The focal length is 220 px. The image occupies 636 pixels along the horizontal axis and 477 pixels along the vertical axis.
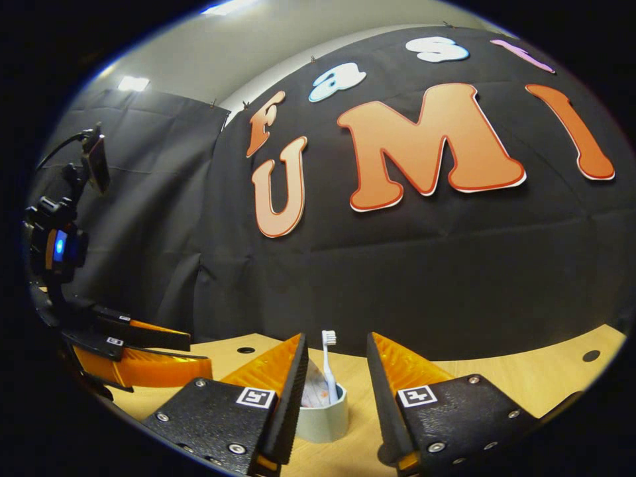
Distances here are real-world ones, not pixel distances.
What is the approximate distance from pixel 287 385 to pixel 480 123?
470 mm

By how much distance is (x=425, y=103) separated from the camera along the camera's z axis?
0.310 meters

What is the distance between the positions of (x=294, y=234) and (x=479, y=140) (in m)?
0.511

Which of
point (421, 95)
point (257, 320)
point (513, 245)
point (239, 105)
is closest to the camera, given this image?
point (513, 245)

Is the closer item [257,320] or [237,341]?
[237,341]

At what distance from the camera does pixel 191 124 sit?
818 millimetres

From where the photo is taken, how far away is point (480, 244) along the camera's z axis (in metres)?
0.275

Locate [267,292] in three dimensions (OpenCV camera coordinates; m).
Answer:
(-0.172, 0.204, 0.681)

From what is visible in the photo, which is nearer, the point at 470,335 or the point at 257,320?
the point at 470,335

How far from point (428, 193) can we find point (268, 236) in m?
0.501

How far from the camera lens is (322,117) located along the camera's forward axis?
51.0cm

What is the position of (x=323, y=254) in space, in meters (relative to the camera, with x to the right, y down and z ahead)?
(0.013, 0.042, 0.510)

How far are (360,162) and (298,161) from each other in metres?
0.211

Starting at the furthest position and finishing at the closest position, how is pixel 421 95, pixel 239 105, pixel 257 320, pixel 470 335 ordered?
pixel 239 105, pixel 257 320, pixel 421 95, pixel 470 335

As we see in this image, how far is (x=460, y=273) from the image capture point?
301mm

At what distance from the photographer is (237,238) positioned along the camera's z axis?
0.809 meters

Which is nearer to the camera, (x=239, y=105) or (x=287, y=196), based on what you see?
(x=287, y=196)

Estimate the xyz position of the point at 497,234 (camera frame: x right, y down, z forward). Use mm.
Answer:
(290, -11, 254)

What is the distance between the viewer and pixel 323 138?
0.497m

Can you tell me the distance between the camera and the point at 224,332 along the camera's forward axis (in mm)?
792

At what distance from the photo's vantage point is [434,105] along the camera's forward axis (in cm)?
29.7

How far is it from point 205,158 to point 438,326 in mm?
1191

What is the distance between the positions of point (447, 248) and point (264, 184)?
1.985ft
